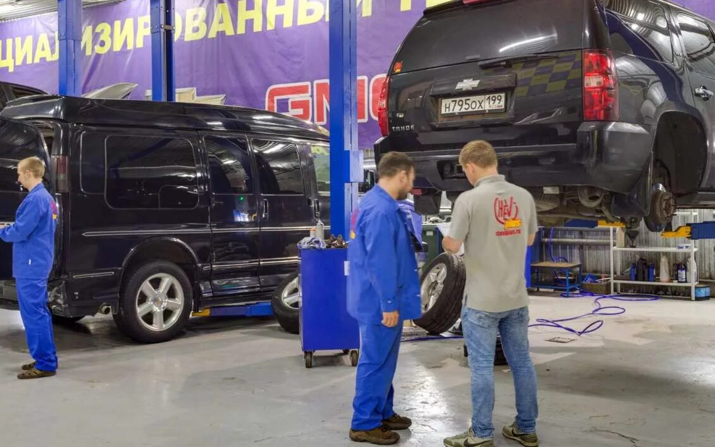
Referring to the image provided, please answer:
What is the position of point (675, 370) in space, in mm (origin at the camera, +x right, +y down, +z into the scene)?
(2222, 1022, 5728)

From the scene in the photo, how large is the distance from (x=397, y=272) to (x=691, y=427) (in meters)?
1.79

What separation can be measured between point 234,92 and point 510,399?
942 centimetres

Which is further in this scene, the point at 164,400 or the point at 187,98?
the point at 187,98

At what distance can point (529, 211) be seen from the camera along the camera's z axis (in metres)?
3.83

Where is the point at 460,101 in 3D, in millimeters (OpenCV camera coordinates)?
(630, -753, 4868)

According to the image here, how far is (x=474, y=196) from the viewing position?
3.77 meters

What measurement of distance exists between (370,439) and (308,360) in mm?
1877

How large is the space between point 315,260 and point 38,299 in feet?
6.30

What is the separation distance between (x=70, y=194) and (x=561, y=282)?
7.04 m

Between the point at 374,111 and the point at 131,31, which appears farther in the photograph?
the point at 131,31

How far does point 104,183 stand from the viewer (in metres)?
6.26

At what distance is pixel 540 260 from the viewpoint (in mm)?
11254

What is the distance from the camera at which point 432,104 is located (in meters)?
5.01

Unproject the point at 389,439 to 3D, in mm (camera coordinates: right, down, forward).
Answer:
(153, 1033, 3894)

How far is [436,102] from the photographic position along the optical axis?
4.98 m

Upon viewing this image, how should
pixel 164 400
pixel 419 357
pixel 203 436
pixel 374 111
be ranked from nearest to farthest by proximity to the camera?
pixel 203 436, pixel 164 400, pixel 419 357, pixel 374 111

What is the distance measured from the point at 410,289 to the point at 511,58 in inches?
64.1

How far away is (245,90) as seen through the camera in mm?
13037

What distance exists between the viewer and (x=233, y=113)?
7.35 metres

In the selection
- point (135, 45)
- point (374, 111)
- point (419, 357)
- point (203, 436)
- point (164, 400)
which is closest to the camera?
point (203, 436)

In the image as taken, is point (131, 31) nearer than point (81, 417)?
No

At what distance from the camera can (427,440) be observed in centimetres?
400
